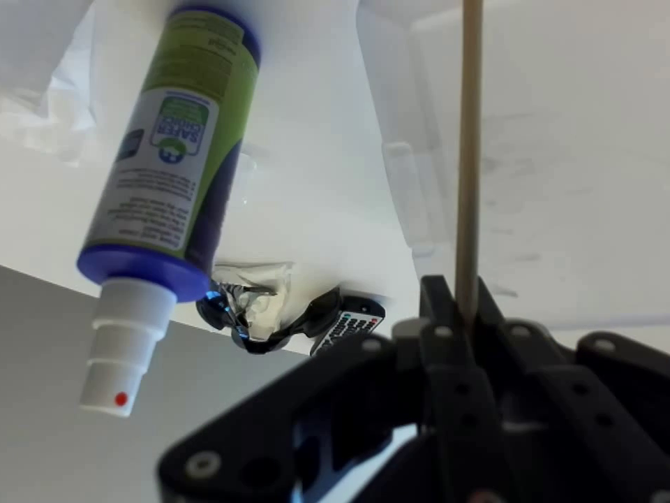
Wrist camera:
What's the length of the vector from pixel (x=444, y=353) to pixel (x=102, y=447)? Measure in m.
1.75
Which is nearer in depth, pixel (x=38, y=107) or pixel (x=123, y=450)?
pixel (x=38, y=107)
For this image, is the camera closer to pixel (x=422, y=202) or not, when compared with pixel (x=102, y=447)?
Yes.
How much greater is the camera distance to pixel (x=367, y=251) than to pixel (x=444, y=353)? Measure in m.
0.36
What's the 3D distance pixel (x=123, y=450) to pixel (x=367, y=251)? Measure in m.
1.48
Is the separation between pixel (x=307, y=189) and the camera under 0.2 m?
No.
